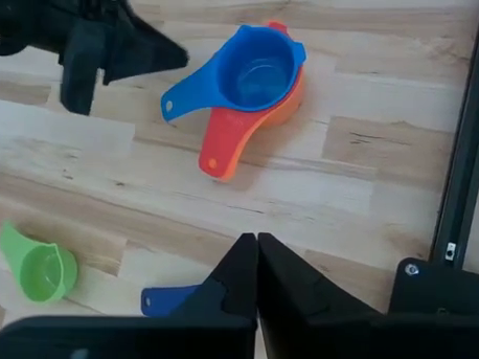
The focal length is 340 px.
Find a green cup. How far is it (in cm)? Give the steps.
Location: (43, 263)
Opposite edges: (22, 289), (44, 242)
Size in the image = sqrt((44 - 22)^2 + (289 - 242)^2) = 52 px
Real size: about 6.1 cm
Depth = focal length * real size / size in the image = 340 * 6.1 / 52 = 39.9 cm
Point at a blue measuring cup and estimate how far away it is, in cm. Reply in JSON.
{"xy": [243, 82], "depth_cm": 32.5}
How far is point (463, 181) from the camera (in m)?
0.278
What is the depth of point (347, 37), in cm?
34.1
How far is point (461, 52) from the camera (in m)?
0.306
